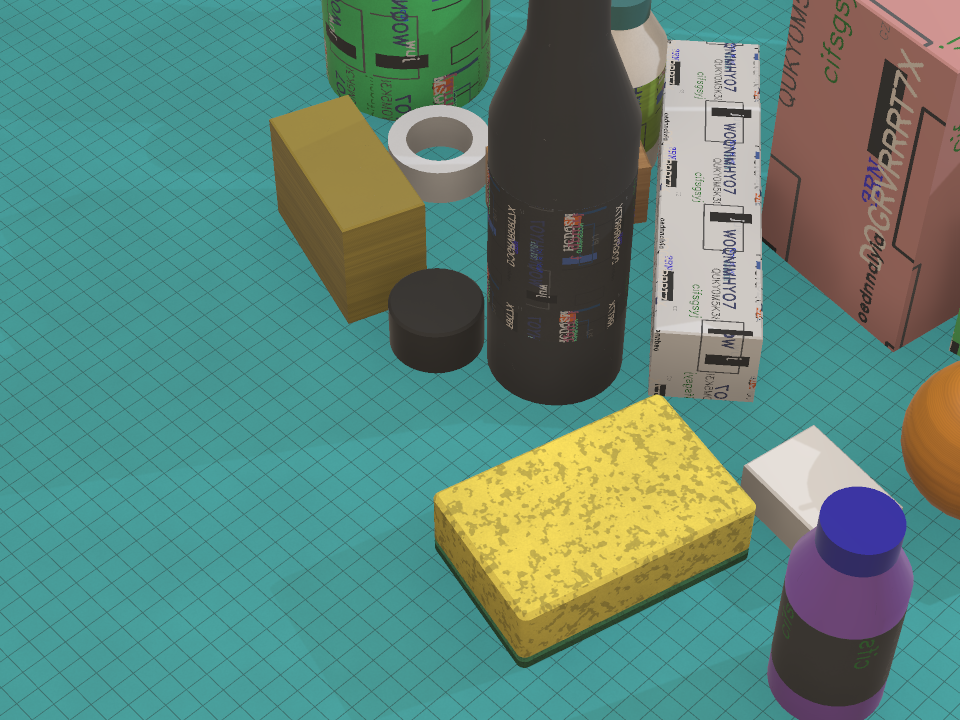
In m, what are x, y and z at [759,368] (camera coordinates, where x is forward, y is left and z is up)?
(0.858, -0.123, -0.004)

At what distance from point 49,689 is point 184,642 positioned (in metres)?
0.054

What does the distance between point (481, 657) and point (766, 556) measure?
4.92 inches

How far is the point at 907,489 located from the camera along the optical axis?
2.665 feet

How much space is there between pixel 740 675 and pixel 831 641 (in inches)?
2.54

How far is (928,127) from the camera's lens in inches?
30.56

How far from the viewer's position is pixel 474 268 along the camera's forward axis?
0.900 metres

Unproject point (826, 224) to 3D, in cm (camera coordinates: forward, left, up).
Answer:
(86.3, -15.3, 6.0)

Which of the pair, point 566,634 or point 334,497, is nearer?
point 566,634

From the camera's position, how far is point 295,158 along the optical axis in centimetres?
86.5

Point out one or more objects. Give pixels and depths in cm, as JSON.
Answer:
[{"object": "sponge", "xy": [591, 528], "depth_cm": 75.5}]

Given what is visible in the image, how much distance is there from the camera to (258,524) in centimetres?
79.9

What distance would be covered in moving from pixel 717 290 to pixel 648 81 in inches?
4.75

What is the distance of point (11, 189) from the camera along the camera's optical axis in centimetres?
93.6

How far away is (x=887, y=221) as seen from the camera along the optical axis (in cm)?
82.5

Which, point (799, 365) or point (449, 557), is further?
point (799, 365)

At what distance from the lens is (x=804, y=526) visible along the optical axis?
772 mm
